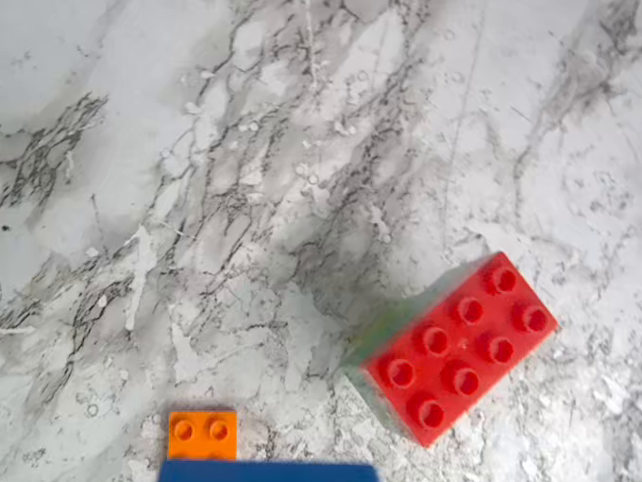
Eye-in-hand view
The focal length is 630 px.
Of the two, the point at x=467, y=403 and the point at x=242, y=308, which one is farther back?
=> The point at x=242, y=308
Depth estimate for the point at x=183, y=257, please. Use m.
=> About 0.30 meters
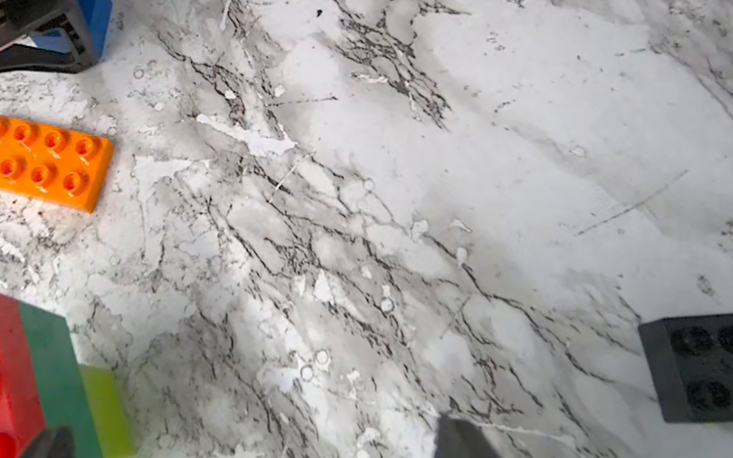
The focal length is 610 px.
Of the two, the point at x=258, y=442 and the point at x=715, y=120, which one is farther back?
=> The point at x=715, y=120
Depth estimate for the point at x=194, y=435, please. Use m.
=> About 0.24 meters
